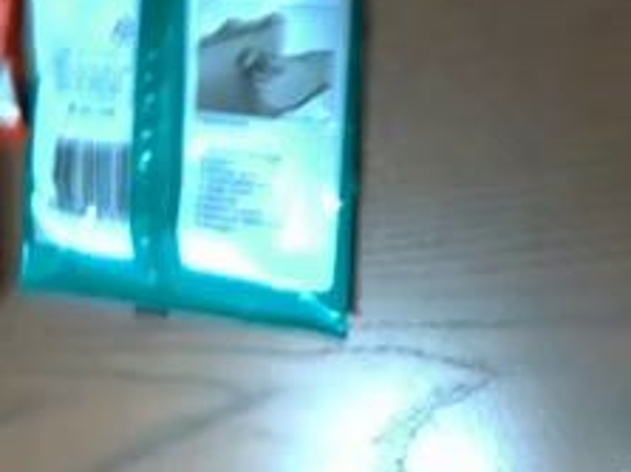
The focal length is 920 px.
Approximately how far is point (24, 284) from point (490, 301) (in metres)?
0.192

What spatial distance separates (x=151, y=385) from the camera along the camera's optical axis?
383mm

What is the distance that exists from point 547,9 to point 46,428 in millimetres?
269

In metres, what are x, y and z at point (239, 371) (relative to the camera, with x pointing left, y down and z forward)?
(0.032, 0.055, 0.370)

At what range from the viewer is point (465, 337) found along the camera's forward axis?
343 mm

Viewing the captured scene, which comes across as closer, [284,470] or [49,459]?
[284,470]

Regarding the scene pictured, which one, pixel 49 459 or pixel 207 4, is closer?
pixel 207 4

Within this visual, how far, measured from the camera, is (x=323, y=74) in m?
0.321

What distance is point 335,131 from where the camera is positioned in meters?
0.325

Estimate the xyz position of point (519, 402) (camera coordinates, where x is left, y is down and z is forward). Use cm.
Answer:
(-7.1, 6.0, 34.3)

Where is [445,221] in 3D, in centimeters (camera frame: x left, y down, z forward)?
(-4.4, -0.5, 33.6)

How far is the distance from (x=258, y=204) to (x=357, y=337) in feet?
0.210

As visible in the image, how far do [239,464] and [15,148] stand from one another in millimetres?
163

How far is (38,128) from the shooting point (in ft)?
1.177

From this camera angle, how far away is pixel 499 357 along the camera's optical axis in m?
0.342

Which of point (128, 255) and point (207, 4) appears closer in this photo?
point (207, 4)

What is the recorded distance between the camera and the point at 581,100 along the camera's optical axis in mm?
317

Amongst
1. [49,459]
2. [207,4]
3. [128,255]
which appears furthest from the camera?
[49,459]

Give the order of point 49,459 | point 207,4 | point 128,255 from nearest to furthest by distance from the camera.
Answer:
point 207,4 < point 128,255 < point 49,459

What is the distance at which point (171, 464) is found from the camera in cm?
38.8

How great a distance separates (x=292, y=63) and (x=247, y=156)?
0.122ft

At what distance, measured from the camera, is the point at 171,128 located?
338 millimetres

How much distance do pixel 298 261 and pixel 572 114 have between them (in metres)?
0.105
